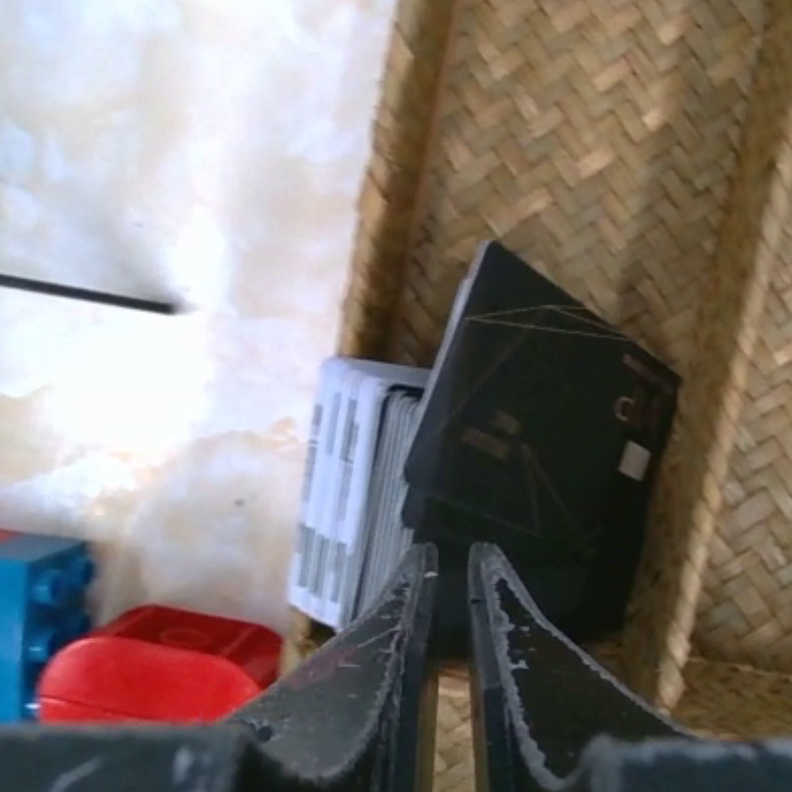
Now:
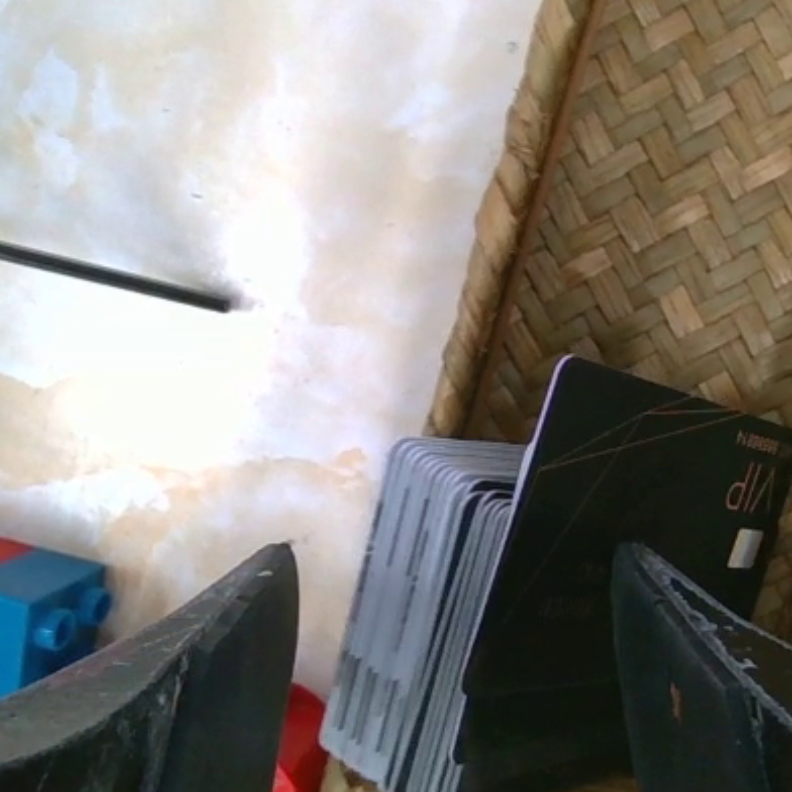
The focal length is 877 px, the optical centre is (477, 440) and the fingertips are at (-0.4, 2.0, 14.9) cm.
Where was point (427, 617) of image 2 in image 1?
[363, 485]
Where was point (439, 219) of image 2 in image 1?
[336, 222]
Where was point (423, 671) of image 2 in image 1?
[364, 526]
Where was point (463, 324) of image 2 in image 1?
[356, 283]
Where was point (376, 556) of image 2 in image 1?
[318, 450]
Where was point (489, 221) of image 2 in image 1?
[367, 204]
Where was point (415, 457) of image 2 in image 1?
[340, 369]
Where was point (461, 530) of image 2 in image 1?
[382, 418]
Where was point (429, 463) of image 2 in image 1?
[352, 374]
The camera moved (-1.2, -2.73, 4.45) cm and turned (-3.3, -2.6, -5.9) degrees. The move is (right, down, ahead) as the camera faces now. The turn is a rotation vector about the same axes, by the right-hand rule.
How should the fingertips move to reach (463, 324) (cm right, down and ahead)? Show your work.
In image 1: (356, 283)
Lens distortion: small
Without the rotation = (356, 283) rotated by (3.3, 2.6, 5.9) degrees = (415, 222)
Disparity in y = 222 - 324 = -102 px
Pixels from centre = 222 - 440 = -218 px
Depth = (focal length * move down - pixels from centre * move ahead) / disparity = (877 * (-2.73) - (-218) * 4.45) / (-102) = (-2394.21 - (-970.1)) / (-102) = -1424.11 / (-102) = 14.0 cm
Right of the camera = (x - centre x) * depth / focal length = (463 - 477) * 14.0 / 877 = -0.2 cm
Down from the camera = (y - centre y) * depth / focal length = (324 - 440) * 14.0 / 877 = -1.9 cm
Offset = (right, down, depth) - fingertips = (-0.2, -1.9, 14.0) - (-0.4, 2.0, 14.9) = (0.2, -3.9, -0.9) cm
Between the fingers? no
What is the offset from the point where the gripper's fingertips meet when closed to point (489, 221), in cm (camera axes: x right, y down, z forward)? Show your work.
In image 1: (367, 204)
Lens distortion: small
Without the rotation = (367, 204) rotated by (3.3, 2.6, 5.9) degrees = (433, 142)
Disparity in y = 142 - 221 = -79 px
Pixels from centre = 142 - 440 = -298 px
Depth = (focal length * move down - pixels from centre * move ahead) / disparity = (877 * (-2.73) - (-298) * 4.45) / (-79) = (-2394.21 - (-1326.1)) / (-79) = -1068.11 / (-79) = 13.5 cm
Right of the camera = (x - centre x) * depth / focal length = (489 - 477) * 13.5 / 877 = 0.2 cm
Down from the camera = (y - centre y) * depth / focal length = (221 - 440) * 13.5 / 877 = -3.4 cm
Offset = (right, down, depth) - fingertips = (0.2, -3.4, 13.5) - (-0.4, 2.0, 14.9) = (0.6, -5.4, -1.4) cm
Between the fingers? no
